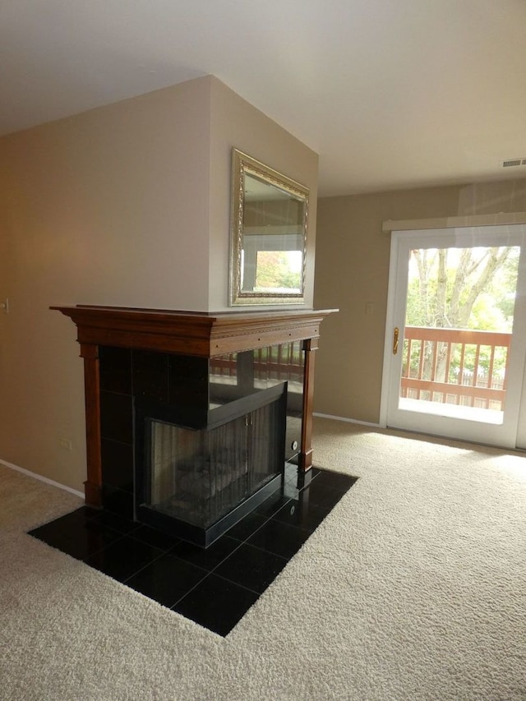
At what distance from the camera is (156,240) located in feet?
6.90

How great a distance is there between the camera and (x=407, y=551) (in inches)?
85.2

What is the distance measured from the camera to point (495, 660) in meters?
1.53

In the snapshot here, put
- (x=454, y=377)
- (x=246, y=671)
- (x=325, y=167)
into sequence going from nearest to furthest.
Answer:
1. (x=246, y=671)
2. (x=325, y=167)
3. (x=454, y=377)

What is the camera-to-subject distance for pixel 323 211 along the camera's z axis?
430cm

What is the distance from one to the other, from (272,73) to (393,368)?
297cm

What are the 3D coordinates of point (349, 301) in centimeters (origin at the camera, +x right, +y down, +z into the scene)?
(91, -52, 427)

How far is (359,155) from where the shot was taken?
297 cm

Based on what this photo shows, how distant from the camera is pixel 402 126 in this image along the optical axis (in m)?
2.45

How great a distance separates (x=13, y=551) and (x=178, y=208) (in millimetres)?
1914

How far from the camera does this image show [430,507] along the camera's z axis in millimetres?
2617

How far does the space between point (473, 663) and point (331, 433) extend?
2.50 meters

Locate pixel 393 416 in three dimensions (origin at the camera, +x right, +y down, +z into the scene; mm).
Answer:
(1326, 669, 4156)

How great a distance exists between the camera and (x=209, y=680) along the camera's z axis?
1407mm

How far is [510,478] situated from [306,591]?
2059 mm

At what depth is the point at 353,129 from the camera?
251 centimetres

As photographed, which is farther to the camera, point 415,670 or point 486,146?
point 486,146

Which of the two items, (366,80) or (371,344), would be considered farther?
(371,344)

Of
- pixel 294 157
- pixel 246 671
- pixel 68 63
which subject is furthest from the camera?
pixel 294 157

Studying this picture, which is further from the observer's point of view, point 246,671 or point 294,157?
point 294,157

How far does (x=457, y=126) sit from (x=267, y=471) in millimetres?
2472

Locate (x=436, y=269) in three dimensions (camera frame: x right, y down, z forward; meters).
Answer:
(1.63, -0.76, 3.84)

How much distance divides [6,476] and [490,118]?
386cm
